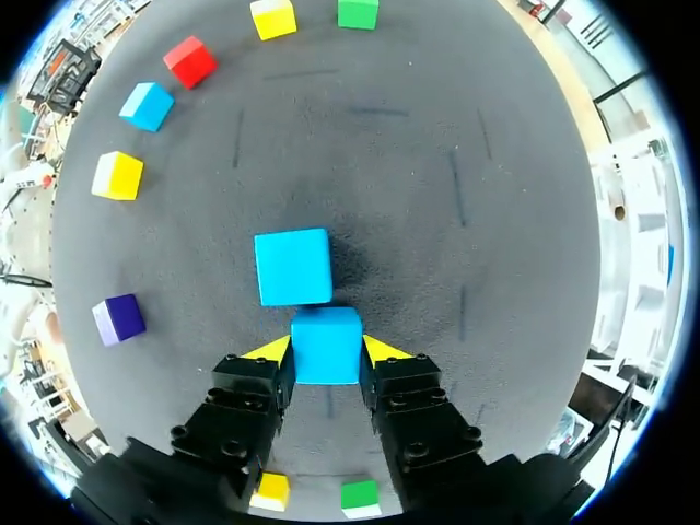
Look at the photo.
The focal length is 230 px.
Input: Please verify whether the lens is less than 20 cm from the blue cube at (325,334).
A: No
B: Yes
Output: B: Yes
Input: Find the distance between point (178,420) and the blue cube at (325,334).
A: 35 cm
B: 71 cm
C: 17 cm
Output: C: 17 cm
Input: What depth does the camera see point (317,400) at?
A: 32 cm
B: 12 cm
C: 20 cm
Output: B: 12 cm
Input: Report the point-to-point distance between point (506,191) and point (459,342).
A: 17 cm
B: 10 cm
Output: B: 10 cm
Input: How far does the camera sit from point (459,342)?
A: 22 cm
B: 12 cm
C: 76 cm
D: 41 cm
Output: B: 12 cm
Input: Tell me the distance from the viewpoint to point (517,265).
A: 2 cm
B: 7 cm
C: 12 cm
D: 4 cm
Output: C: 12 cm
